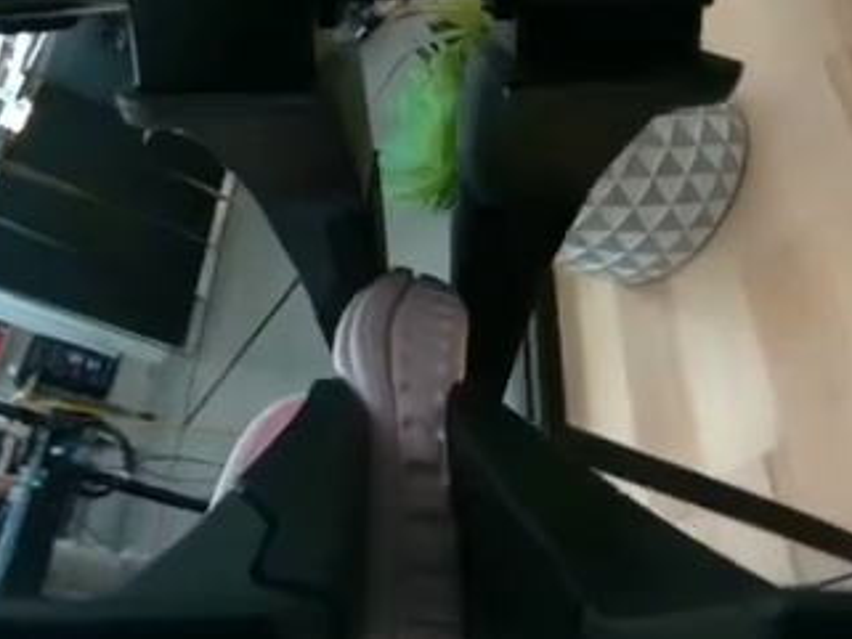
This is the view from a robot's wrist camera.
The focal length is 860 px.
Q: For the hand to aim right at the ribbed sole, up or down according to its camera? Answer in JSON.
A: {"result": "up"}
